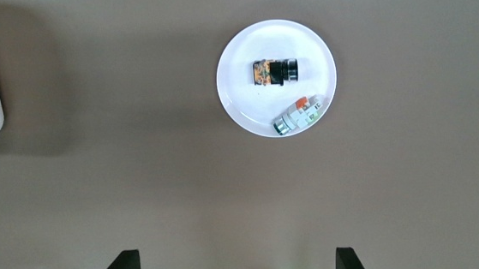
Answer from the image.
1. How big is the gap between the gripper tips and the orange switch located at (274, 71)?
36.5 cm
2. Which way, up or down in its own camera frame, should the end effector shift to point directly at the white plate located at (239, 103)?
up
